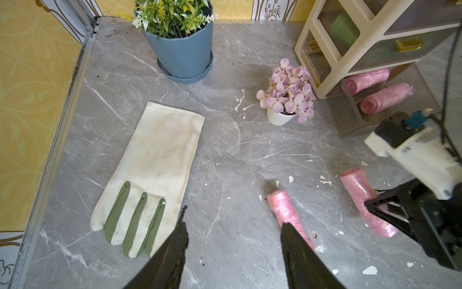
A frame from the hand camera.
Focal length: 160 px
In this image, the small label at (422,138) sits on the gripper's right.
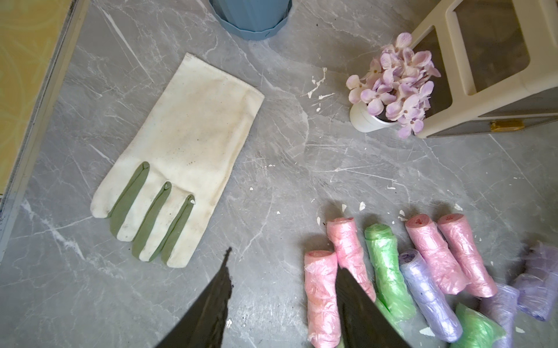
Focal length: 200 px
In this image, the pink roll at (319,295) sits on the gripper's right.
